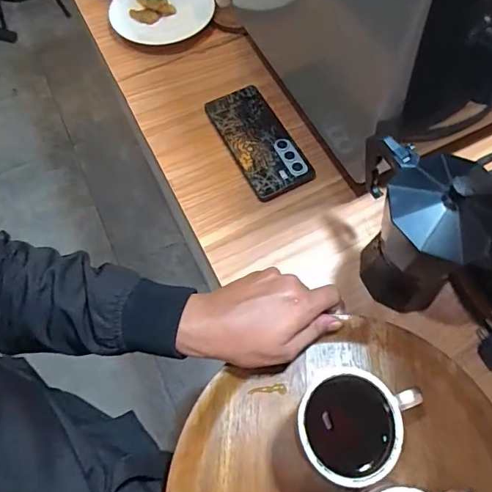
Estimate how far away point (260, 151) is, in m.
0.549
